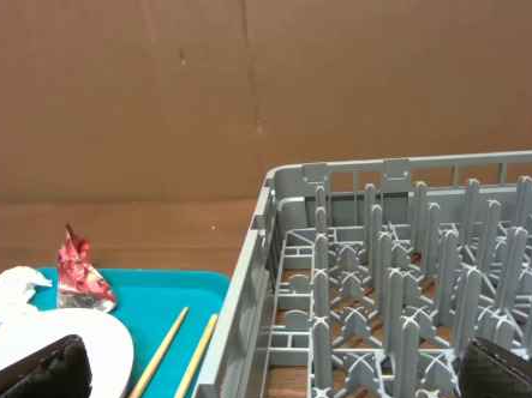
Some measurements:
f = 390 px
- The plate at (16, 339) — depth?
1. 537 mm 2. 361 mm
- 2
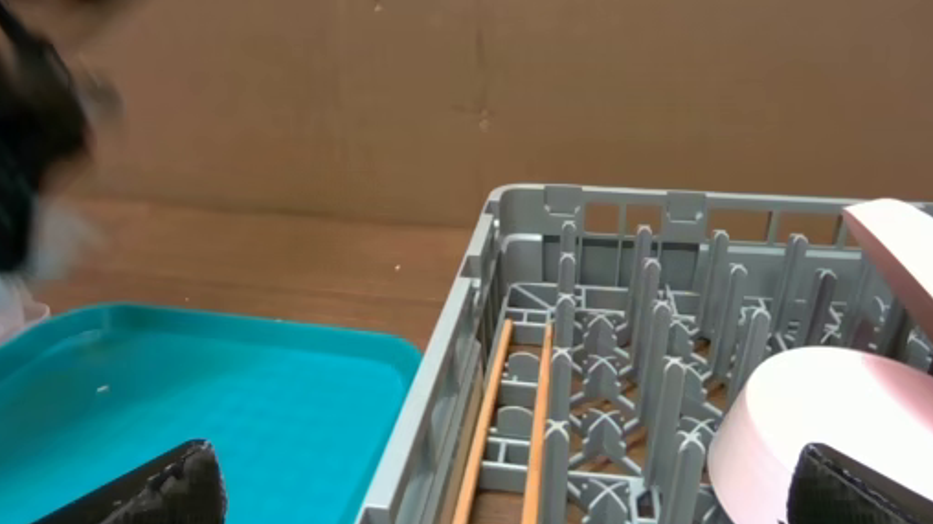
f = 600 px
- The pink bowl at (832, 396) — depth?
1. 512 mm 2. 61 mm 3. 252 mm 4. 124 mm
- 3
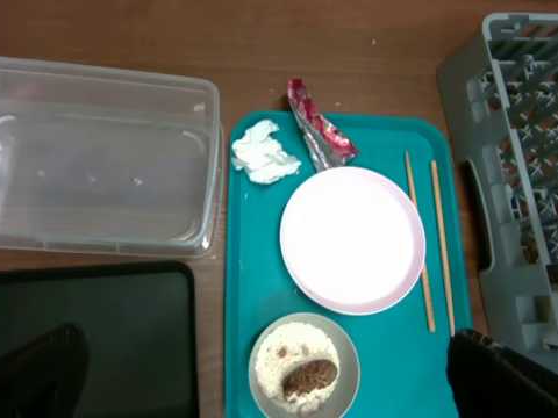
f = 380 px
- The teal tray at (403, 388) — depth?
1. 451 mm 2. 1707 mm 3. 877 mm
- 1
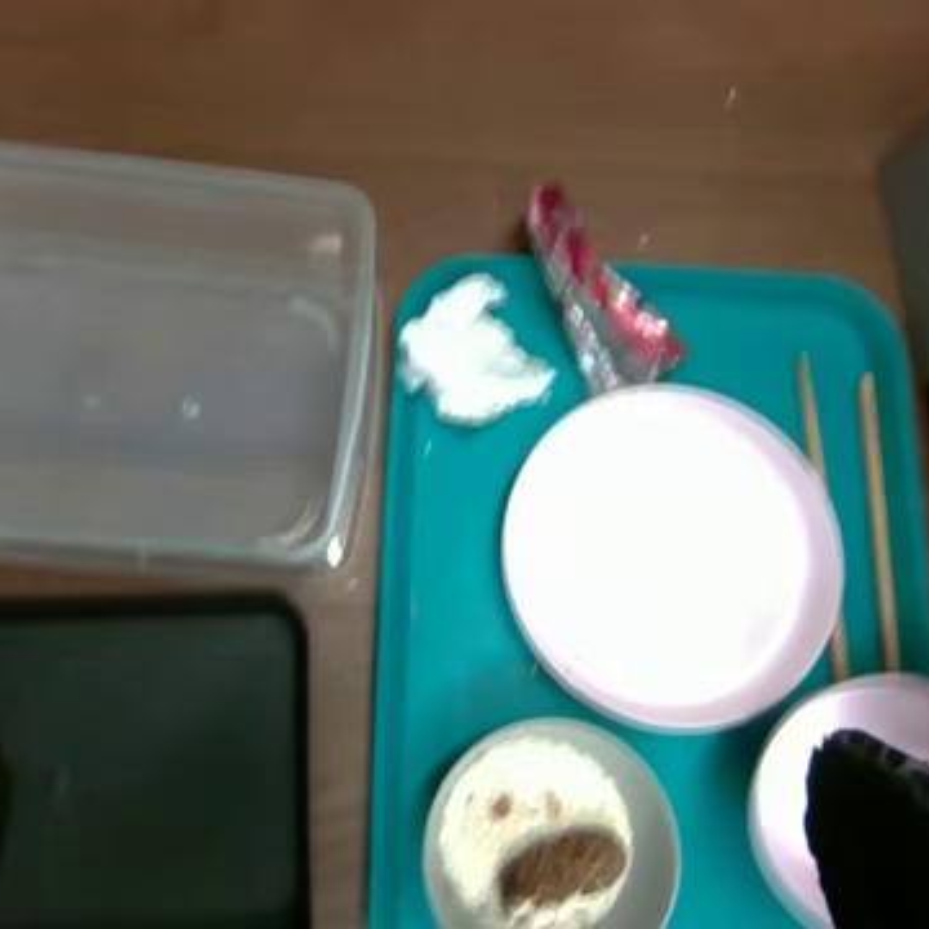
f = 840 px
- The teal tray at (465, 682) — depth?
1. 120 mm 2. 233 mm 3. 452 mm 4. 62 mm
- 3
